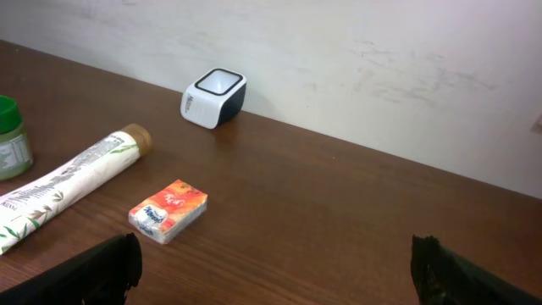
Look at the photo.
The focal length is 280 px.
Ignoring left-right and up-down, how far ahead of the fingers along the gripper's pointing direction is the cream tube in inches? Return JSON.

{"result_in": 6.1}

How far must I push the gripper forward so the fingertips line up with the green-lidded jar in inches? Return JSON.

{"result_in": 8.5}

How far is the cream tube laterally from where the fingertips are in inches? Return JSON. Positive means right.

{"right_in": -9.1}

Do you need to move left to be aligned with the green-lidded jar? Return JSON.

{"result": true}

